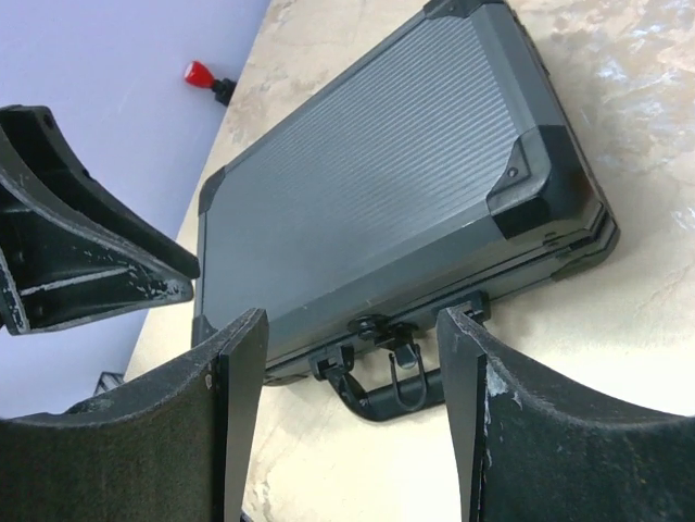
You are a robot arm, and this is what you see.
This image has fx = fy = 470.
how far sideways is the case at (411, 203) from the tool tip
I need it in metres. 0.036 m to the right
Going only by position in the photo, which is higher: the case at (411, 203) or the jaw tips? the case at (411, 203)
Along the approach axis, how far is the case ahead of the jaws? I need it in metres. about 0.142 m
